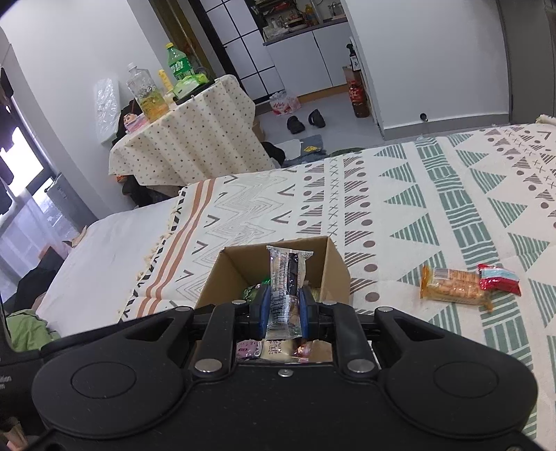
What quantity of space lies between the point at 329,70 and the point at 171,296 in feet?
8.362

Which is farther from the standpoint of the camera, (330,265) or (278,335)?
(330,265)

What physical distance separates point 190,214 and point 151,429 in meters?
0.688

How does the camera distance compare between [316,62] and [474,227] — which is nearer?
[474,227]

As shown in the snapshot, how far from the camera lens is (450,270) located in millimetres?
266

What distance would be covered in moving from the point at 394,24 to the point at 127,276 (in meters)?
1.585

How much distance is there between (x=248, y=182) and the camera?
0.659 metres

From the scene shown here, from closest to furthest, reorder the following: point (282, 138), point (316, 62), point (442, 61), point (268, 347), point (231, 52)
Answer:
point (268, 347) < point (442, 61) < point (282, 138) < point (316, 62) < point (231, 52)

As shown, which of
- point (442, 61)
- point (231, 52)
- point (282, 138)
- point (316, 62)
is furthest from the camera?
point (231, 52)

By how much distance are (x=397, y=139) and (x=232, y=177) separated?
1134 millimetres

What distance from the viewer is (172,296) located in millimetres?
468

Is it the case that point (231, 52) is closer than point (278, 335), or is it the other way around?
point (278, 335)

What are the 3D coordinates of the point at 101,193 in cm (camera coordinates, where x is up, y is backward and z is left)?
(21.8, -132.0, 115.7)

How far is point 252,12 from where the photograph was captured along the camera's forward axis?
2.177m

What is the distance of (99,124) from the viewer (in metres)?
1.264

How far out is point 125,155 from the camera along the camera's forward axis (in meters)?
0.732

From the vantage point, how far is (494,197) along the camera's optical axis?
1.077 ft

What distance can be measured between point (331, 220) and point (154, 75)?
61.93 inches

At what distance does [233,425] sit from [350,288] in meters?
0.311

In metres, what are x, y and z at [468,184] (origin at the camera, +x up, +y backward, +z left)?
(0.079, -0.374, -0.327)

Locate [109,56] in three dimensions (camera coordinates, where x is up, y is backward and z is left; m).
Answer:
(1.171, -1.158, 1.198)

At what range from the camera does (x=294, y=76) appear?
2346mm

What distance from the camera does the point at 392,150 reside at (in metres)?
0.537
